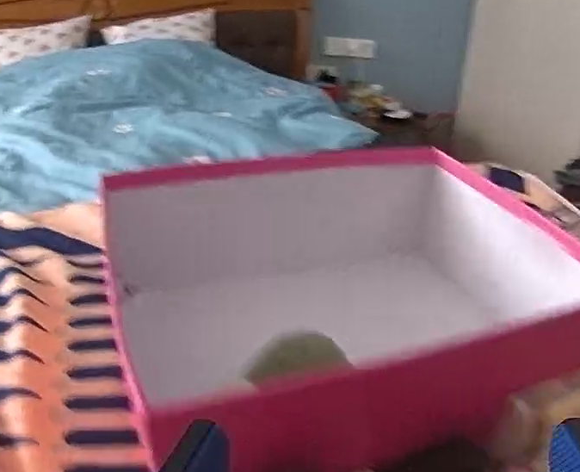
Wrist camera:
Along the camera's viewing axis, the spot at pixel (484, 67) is 2.29 meters out.
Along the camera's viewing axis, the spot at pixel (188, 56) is 1.67 meters out.
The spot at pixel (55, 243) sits 0.48 meters from the camera.
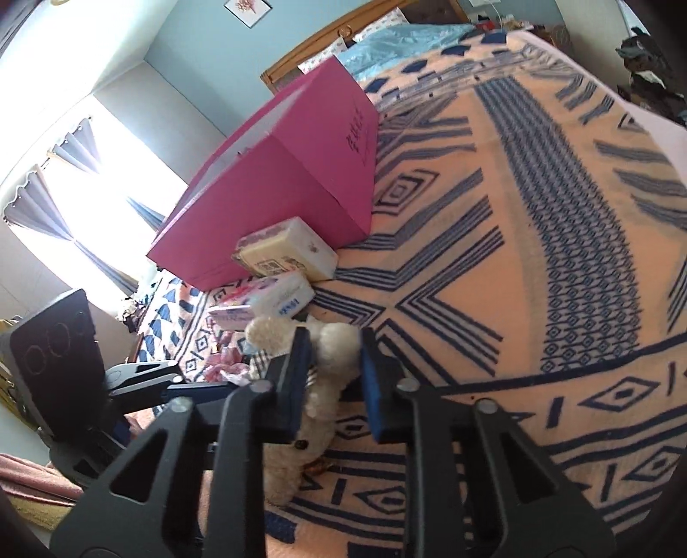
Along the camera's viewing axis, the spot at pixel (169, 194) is 2.27 meters out.
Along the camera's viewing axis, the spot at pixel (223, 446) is 0.05 meters out.
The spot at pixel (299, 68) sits 1.65 meters from the camera.
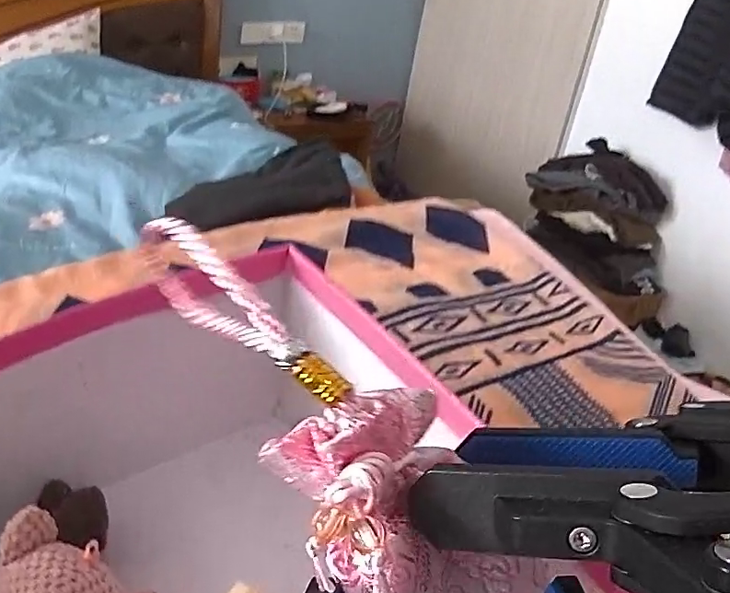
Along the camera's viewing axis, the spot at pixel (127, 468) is 0.25 meters out.
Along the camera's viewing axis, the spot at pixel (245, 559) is 0.22 meters out.
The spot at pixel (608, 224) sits 1.37 meters from the camera.
